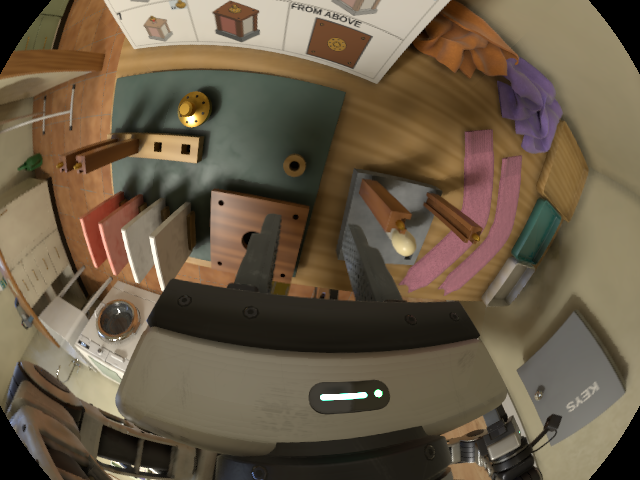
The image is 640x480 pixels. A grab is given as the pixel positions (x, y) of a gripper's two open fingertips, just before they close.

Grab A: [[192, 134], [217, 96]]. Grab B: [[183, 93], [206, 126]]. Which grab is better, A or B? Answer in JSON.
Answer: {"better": "B", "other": "slips"}

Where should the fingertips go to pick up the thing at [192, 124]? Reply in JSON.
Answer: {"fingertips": [[185, 129], [208, 90]]}

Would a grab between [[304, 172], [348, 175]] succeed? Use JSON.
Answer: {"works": false, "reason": "finger_hits_object"}

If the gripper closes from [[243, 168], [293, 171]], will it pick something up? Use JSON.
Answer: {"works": false, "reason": "finger_hits_object"}

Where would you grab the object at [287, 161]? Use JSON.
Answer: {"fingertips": [[277, 160], [311, 166]]}

